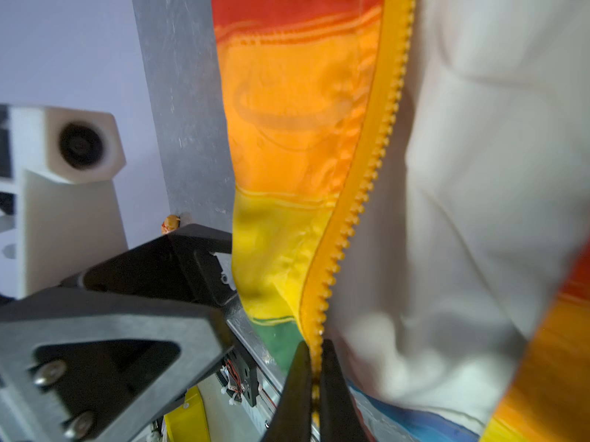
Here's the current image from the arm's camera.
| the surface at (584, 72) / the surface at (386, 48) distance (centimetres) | 3.9 |
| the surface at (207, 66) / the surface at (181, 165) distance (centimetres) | 18.6 |
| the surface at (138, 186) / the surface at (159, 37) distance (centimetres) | 27.9 |
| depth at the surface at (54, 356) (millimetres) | 93 |
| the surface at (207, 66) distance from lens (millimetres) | 256 |
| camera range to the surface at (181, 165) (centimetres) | 40.6 |
